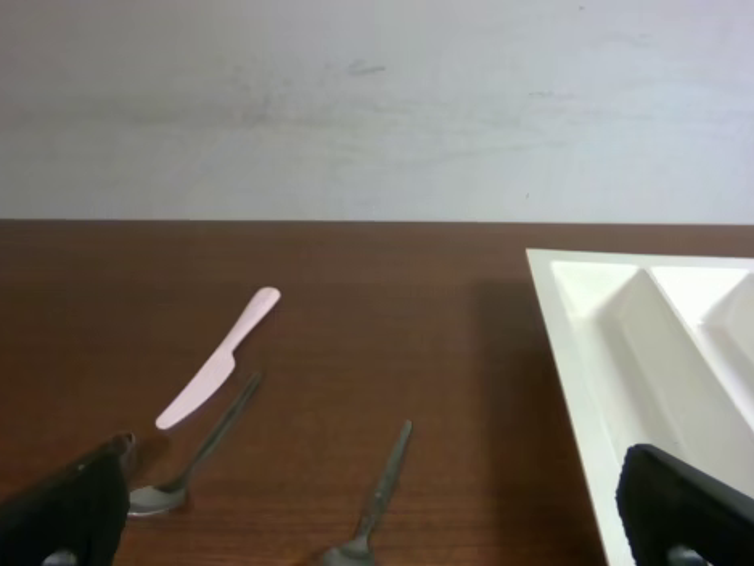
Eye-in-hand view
1. To back away from the pink knife seen at x=219, y=367, should the gripper move toward the left or right side of the image?
right
2. If the two objects were actually the same size, which would look bigger in the image, the utensil handle seen at x=266, y=298 or the spoon seen at x=155, y=499?
the spoon
